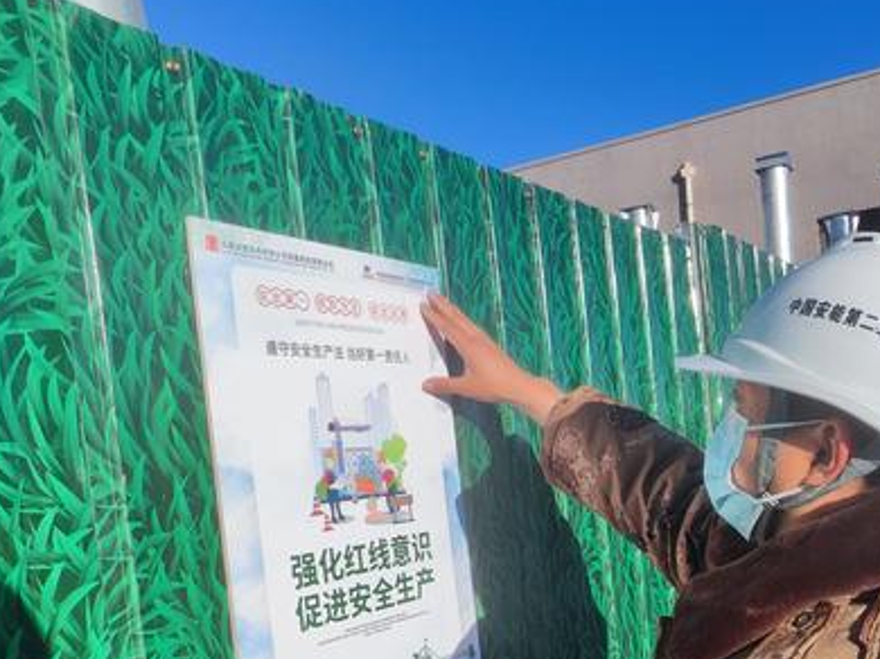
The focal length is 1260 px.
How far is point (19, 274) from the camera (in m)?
0.933
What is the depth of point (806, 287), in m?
1.197
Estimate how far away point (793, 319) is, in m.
1.185
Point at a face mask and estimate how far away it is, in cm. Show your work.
Position in the image: (763, 472)
Edge pixels: (702, 470), (874, 470)
Apparent size = 874 - 702 = 172 px
True size ≈ 16.5 cm
Distance = focal length · true size / apparent size = 1260 · 16.5 / 172 = 120.9 cm
